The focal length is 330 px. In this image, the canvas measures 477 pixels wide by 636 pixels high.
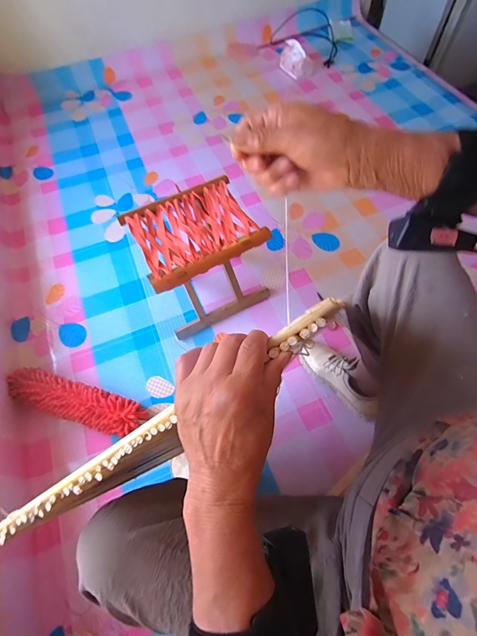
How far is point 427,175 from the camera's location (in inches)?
10.55

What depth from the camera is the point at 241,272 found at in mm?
972

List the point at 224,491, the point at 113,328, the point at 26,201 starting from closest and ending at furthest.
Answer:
1. the point at 224,491
2. the point at 113,328
3. the point at 26,201

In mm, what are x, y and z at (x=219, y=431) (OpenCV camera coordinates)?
(-13, 79, 228)

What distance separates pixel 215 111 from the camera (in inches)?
51.65

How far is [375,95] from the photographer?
4.044 feet

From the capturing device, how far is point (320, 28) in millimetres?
1396

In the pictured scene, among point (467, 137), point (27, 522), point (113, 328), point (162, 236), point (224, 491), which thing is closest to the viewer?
point (224, 491)

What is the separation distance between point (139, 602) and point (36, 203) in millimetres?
1198

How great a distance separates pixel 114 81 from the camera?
1370 mm

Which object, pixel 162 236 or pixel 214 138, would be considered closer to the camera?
pixel 162 236

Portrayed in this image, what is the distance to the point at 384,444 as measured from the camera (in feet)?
1.32

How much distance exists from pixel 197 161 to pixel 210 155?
0.06 metres

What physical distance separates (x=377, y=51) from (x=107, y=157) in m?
1.18

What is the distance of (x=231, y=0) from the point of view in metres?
1.56

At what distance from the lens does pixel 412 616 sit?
21.3cm

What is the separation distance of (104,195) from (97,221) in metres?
0.12

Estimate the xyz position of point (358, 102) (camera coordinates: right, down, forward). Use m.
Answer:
(0.464, -0.834, 1.262)

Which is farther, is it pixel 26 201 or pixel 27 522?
pixel 26 201

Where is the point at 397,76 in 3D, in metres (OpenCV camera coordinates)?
(0.621, -0.941, 1.271)

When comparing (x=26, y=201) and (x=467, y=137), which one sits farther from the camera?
(x=26, y=201)

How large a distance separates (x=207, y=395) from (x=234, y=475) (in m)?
0.06

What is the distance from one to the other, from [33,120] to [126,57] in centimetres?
46.5
